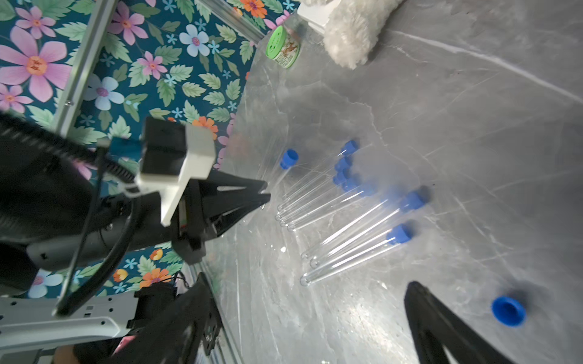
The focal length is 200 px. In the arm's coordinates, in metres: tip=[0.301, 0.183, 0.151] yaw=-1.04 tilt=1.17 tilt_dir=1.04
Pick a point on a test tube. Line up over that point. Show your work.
Test tube: pixel (397, 235)
Spot straight below the gripper: (422, 292)
Offset right in the picture: about -0.006 m
Offset up in the picture: about 0.045 m
Picture right, in the arm's axes = (cos(yaw), sin(yaw)) = (cos(-1.04), sin(-1.04)) = (0.506, -0.862)
Picture up, in the arm's axes = (-sin(yaw), cos(yaw)) = (0.862, 0.506)
Move = offset right * picture right + offset up * picture up = -0.006 * (0.506, -0.862) + 0.045 * (0.862, 0.506) = (0.036, 0.028) m
New position = tip + move = (0.301, 0.183) + (0.036, 0.028) = (0.337, 0.211) m
Distance to move = sqrt(0.036^2 + 0.028^2) = 0.046 m
Lined up before moving (within 0.02 m)? 0.046 >= 0.02, so no
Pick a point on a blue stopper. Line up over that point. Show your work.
Blue stopper: pixel (509, 311)
Spot straight below the gripper: (422, 292)
Offset right in the picture: about 0.054 m
Offset up in the picture: about -0.009 m
Picture right, in the arm's axes = (cos(yaw), sin(yaw)) = (cos(-1.04), sin(-1.04)) = (0.506, -0.862)
Picture up, in the arm's axes = (-sin(yaw), cos(yaw)) = (0.862, 0.506)
Move = offset right * picture right + offset up * picture up = 0.054 * (0.506, -0.862) + (-0.009) * (0.862, 0.506) = (0.020, -0.051) m
New position = tip + move = (0.301, 0.183) + (0.020, -0.051) = (0.321, 0.132) m
Distance to move = sqrt(0.020^2 + (-0.051)^2) = 0.055 m
Lined up before moving (within 0.02 m)? 0.055 >= 0.02, so no
